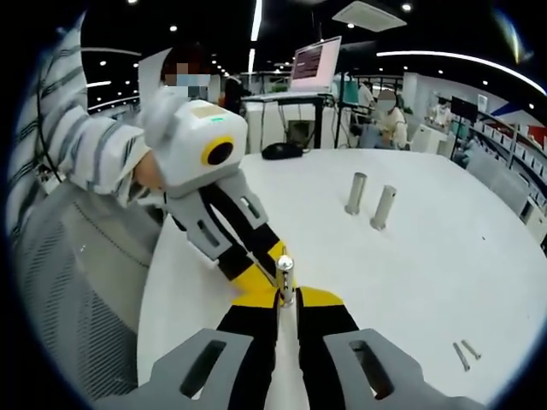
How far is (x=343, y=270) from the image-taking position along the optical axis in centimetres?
19.2

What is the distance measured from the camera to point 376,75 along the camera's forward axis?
379.7cm

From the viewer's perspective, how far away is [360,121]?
2649 millimetres

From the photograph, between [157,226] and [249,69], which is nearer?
[157,226]

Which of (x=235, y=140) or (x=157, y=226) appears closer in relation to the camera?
(x=235, y=140)

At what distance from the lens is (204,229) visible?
0.14 metres

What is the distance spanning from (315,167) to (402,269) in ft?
1.00

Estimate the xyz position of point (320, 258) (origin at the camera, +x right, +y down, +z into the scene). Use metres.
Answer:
(0.045, 0.058, 0.208)

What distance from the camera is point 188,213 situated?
12.9 centimetres

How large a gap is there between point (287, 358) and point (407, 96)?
5937mm

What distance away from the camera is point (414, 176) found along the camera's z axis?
0.41m

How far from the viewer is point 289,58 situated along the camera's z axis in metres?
3.99

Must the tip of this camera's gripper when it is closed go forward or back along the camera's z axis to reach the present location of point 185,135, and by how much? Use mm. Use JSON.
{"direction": "back", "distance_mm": 38}

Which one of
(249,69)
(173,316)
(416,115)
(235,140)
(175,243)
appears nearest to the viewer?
(235,140)

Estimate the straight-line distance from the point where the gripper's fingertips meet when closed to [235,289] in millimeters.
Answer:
75

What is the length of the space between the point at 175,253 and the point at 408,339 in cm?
29.2

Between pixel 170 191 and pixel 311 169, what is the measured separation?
0.34 m

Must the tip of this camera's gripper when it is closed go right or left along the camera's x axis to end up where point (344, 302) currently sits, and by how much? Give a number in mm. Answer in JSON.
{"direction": "right", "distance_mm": 58}

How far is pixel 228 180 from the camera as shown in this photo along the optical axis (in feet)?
0.53

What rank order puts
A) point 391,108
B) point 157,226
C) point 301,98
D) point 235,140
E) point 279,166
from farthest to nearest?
1. point 391,108
2. point 301,98
3. point 279,166
4. point 157,226
5. point 235,140

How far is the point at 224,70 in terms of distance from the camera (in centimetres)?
391.5

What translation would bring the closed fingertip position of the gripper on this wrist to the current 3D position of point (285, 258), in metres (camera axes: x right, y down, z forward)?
(-0.002, -0.026, 0.003)

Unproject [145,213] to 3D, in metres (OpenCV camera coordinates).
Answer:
(-0.223, 0.006, 0.235)

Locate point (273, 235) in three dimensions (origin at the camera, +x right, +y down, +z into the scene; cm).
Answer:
(-0.9, 2.4, 16.7)

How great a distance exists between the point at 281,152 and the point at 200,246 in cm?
37.6

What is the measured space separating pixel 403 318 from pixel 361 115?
3244mm

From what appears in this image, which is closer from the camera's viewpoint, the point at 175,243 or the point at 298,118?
the point at 175,243
